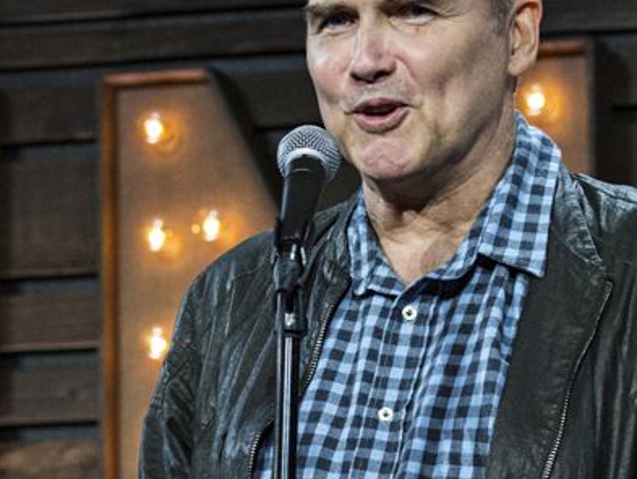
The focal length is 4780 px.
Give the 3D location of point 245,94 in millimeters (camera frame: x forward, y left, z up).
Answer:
(9758, 149, 294)

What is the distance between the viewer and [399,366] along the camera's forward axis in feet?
15.3

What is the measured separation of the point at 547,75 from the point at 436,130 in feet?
15.3

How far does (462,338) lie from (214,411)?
0.36m

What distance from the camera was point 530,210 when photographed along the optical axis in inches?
187

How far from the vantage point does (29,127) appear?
993 centimetres

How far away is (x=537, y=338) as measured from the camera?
452cm

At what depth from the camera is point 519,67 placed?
16.3 ft

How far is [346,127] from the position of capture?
4750 millimetres

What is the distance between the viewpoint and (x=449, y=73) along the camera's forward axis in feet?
15.5

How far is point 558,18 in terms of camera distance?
9.60 metres

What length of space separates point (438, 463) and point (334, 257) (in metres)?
0.48

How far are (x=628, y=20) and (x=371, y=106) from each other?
15.9 feet

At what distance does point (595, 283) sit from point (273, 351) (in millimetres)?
372

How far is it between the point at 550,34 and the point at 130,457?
1203 mm

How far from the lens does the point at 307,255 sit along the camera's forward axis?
4.93 m

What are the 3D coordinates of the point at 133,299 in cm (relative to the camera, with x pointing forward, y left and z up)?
(953, 37, -12)

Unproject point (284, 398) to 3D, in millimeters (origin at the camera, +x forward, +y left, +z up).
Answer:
(4189, 30, -139)
